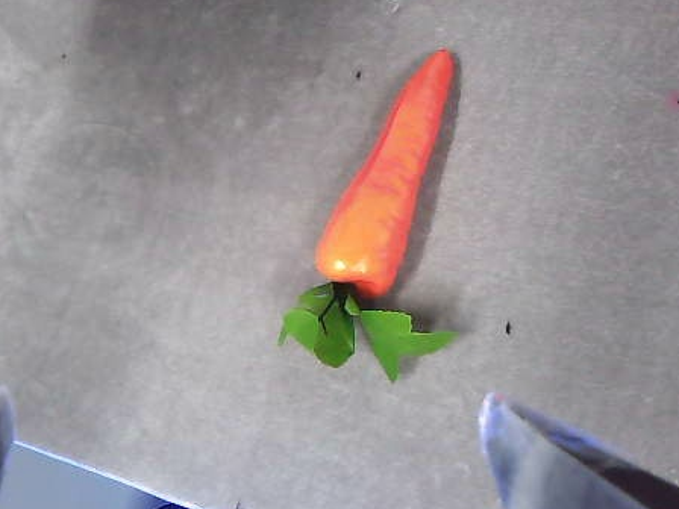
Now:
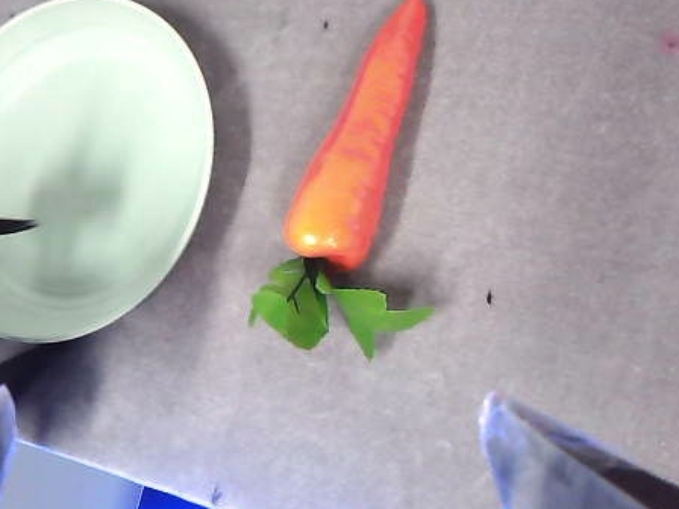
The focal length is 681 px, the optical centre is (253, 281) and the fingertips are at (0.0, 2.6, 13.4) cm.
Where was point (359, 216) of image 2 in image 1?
[387, 245]
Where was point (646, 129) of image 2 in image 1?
[656, 177]
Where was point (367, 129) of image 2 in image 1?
[396, 166]
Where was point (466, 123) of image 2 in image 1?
[488, 166]
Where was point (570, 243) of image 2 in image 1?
[585, 279]
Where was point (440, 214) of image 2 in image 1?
[463, 249]
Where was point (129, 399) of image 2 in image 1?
[157, 415]
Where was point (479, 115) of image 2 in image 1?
[500, 160]
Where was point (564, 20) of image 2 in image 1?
[580, 77]
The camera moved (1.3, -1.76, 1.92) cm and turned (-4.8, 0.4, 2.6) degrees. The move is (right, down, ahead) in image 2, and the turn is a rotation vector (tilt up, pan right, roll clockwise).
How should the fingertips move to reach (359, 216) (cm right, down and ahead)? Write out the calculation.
In image 1: (387, 245)
Lens distortion: small
Corrected for the turn = (387, 245) rotated by (4.8, -0.4, -2.6) degrees = (380, 182)
Parallax in y = 182 − 216 = -34 px
Pixels from centre = 182 − 281 = -99 px
Depth = (focal length × move down − pixels from centre × move ahead) / parallax = (681 × (-1.76) − (-99) × 1.92) / (-34) = (-1198.56 − (-190.08)) / (-34) = -1008.48 / (-34) = 29.7 cm
Right of the camera = (x − centre x) × depth / focal length = (359 − 253) × 29.7 / 681 = 4.6 cm
Down from the camera = (y − centre y) × depth / focal length = (216 − 281) × 29.7 / 681 = -2.8 cm
From the fingertips = (right, down, depth) − fingertips = (4.6, -2.8, 29.7) − (0.0, 2.6, 13.4) = (4.6, -5.4, 16.3) cm
Between the fingers? no
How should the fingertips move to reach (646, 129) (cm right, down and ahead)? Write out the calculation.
In image 1: (656, 177)
Lens distortion: small
Corrected for the turn = (656, 177) rotated by (4.8, -0.4, -2.6) degrees = (650, 100)
Parallax in y = 100 − 129 = -29 px
Pixels from centre = 100 − 281 = -181 px
Depth = (focal length × move down − pixels from centre × move ahead) / parallax = (681 × (-1.76) − (-181) × 1.92) / (-29) = (-1198.56 − (-347.52)) / (-29) = -851.04 / (-29) = 29.3 cm
Right of the camera ≈ 16.7 cm
Down from the camera ≈ -6.5 cm
From the fingertips = (right, down, depth) − fingertips = (16.7, -6.5, 29.3) − (0.0, 2.6, 13.4) = (16.7, -9.1, 15.9) cm
Between the fingers? no
